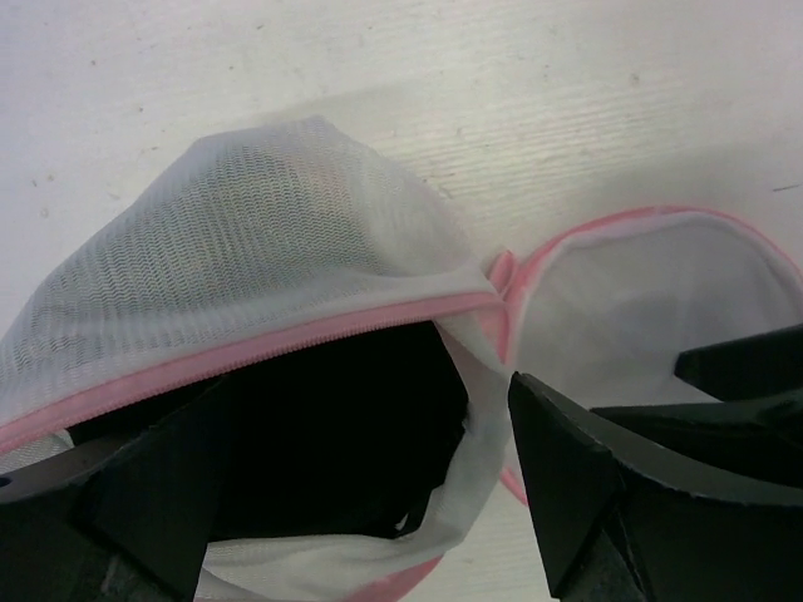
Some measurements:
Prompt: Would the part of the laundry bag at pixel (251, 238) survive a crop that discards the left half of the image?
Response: no

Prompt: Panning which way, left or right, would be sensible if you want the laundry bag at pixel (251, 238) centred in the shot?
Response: left

